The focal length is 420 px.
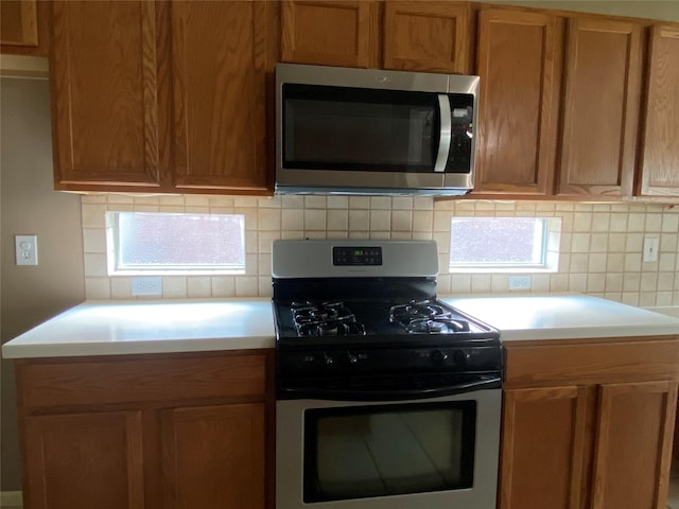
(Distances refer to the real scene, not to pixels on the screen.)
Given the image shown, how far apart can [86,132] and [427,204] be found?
4.59 feet

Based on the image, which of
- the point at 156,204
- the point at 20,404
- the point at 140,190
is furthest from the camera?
the point at 156,204

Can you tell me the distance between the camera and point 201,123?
1484mm

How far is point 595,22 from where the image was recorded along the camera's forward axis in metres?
1.67

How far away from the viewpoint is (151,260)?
1.86 m

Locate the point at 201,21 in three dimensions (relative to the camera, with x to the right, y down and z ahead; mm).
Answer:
(-483, -813, 1457)

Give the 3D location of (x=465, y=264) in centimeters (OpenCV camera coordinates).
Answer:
(63, 5, 208)

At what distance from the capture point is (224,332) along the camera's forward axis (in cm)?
135

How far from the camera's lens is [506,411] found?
1.46 metres

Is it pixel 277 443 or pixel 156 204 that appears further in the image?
pixel 156 204

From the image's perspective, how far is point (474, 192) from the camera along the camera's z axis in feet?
5.48

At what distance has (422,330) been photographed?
143cm

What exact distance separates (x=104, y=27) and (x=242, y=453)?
149cm

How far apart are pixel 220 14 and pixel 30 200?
1067 millimetres

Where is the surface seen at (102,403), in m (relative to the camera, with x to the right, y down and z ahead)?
(-0.72, 0.45, 1.26)

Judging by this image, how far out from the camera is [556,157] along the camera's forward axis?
1.72m

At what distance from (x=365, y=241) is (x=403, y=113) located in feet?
1.89

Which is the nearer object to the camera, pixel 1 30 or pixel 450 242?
pixel 1 30

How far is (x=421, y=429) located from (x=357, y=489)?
0.96ft

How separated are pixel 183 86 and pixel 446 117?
0.93 metres

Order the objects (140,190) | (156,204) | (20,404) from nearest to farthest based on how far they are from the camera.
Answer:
(20,404) → (140,190) → (156,204)

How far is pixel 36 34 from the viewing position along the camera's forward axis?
1.39 m

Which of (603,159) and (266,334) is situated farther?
(603,159)
